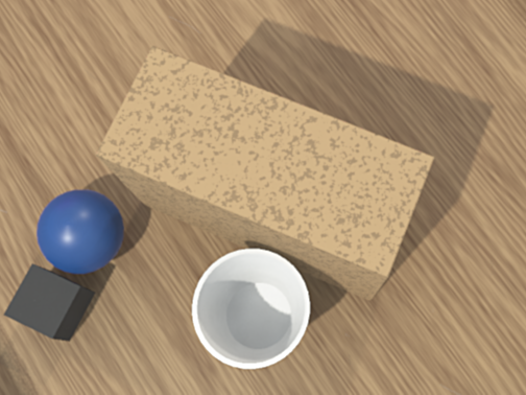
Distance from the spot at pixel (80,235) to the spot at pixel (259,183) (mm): 169 millimetres
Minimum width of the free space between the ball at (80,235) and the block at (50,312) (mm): 5 millimetres
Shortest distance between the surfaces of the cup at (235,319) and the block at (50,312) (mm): 99 millimetres
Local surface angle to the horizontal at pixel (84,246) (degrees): 37°
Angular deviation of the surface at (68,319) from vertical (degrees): 1°
